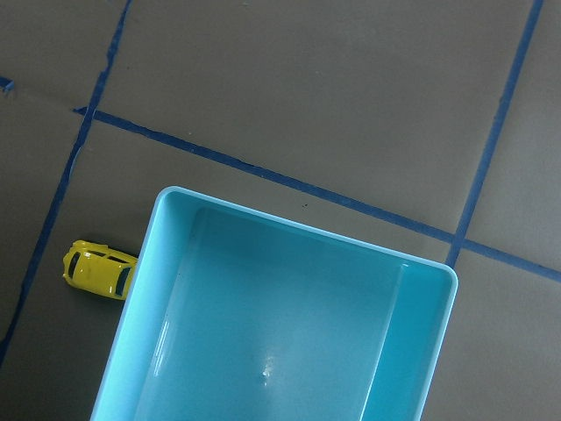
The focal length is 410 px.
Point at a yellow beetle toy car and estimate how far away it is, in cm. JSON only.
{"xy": [98, 269], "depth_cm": 38.0}
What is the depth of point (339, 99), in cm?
42.6
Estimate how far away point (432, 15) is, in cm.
42.8
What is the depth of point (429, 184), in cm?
42.4
